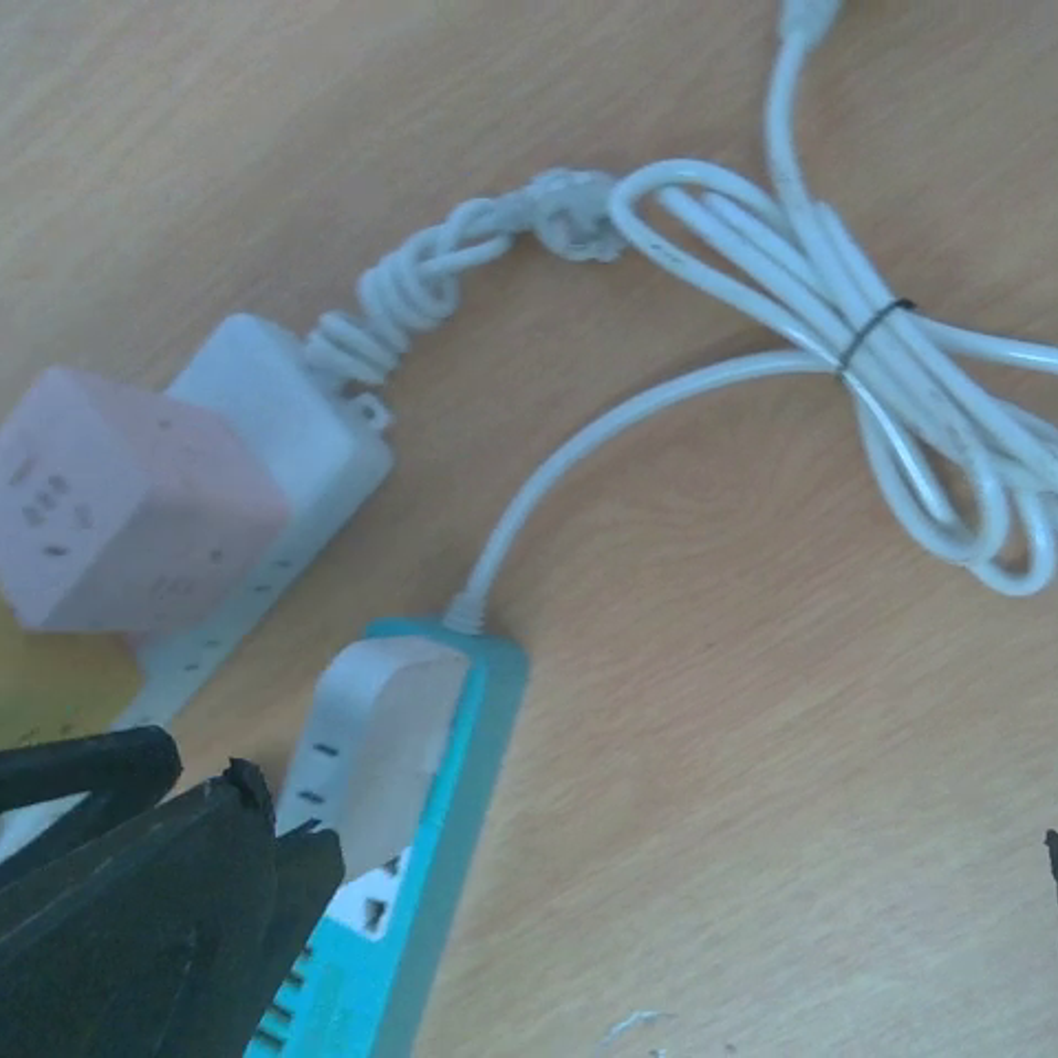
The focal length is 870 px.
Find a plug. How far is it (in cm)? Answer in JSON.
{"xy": [120, 508], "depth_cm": 24.1}
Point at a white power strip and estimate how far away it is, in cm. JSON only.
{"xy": [316, 439], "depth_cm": 29.6}
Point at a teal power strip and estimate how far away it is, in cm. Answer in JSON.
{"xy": [353, 992], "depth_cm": 27.0}
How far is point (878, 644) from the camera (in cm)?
26.5
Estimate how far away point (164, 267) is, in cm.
36.3
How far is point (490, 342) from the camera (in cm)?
31.4
